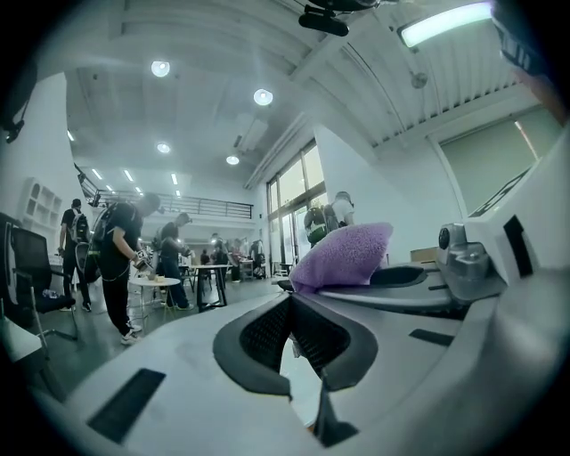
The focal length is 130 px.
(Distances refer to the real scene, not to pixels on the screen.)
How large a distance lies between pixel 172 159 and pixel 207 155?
1545 mm

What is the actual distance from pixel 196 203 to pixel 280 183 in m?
3.66

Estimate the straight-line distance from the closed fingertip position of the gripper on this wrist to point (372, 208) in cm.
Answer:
254.0

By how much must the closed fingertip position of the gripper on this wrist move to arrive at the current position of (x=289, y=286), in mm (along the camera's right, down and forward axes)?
(20, 794, 1702)

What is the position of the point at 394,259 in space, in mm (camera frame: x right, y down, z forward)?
(1674, 515, 1745)

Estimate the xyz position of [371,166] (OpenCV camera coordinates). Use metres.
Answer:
(1.570, -1.127, 2.123)

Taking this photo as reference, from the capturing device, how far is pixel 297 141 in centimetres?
409.2

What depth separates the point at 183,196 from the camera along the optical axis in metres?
4.78

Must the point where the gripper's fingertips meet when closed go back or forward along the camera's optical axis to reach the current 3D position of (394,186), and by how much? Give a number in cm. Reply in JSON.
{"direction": "forward", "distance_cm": 170.4}

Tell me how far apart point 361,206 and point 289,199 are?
2.77 metres

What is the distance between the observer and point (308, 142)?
4123mm

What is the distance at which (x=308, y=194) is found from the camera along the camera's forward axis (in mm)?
3915

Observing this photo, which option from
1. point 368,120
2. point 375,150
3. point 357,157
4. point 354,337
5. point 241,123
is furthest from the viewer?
point 241,123

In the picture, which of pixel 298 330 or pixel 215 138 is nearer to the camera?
pixel 298 330

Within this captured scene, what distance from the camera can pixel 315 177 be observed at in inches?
148.38

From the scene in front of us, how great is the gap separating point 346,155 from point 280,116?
2622mm

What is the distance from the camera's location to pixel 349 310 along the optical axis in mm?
68

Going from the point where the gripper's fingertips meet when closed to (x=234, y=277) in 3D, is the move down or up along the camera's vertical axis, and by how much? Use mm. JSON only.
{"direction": "down", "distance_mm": 1714}

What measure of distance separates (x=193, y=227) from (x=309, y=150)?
17.081 ft

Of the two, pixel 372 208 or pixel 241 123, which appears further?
pixel 241 123

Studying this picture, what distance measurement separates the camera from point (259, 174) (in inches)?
220.22

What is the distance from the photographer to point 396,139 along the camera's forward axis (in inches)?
65.38

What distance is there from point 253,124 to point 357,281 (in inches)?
197.88

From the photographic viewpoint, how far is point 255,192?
644.6 centimetres

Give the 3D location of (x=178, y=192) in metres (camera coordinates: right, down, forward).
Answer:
(-4.574, -1.437, 4.676)

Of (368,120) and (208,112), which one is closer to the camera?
(368,120)

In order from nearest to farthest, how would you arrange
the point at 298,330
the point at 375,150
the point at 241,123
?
the point at 298,330
the point at 375,150
the point at 241,123
